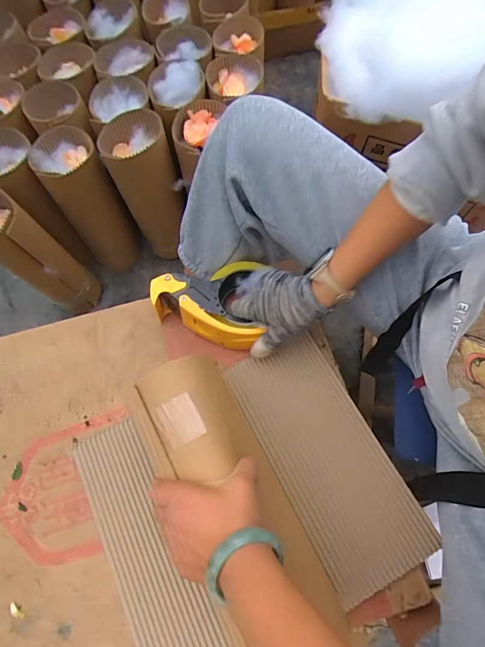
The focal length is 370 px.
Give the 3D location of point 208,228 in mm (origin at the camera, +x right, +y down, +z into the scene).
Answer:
(-46, -128, 493)

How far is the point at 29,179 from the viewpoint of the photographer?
0.537 metres

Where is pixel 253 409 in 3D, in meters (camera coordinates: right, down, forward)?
(0.014, 0.111, 0.474)

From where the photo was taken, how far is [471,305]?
1.026 feet

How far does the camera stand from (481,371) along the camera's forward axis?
0.258 meters

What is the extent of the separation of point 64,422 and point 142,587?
20.9cm

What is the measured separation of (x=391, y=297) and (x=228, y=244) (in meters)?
0.220

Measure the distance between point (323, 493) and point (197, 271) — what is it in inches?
13.77

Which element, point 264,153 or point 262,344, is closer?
point 264,153

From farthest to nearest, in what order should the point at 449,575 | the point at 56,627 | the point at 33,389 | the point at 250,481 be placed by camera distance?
the point at 33,389 > the point at 56,627 > the point at 449,575 > the point at 250,481

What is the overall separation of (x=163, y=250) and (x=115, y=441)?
1.440 ft

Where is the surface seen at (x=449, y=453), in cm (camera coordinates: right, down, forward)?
(22.9, 14.4, 40.5)

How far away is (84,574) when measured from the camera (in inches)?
15.99

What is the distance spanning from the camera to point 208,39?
24.08 inches

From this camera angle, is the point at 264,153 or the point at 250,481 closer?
the point at 250,481

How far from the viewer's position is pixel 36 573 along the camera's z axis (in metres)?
0.404

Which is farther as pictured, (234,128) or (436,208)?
(234,128)

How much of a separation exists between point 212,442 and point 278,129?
320 mm

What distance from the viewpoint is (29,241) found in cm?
54.2

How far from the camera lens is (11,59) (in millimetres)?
616

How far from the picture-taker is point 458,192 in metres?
0.323

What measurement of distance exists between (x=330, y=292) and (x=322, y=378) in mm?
134

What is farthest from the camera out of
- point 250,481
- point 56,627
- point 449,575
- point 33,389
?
point 33,389
